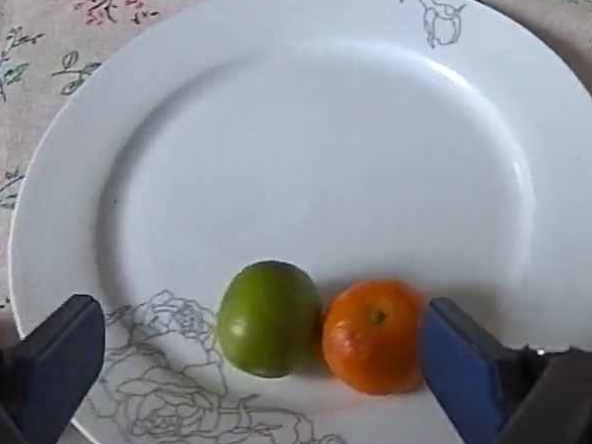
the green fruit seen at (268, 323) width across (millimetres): 29
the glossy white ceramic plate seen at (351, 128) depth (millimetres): 265
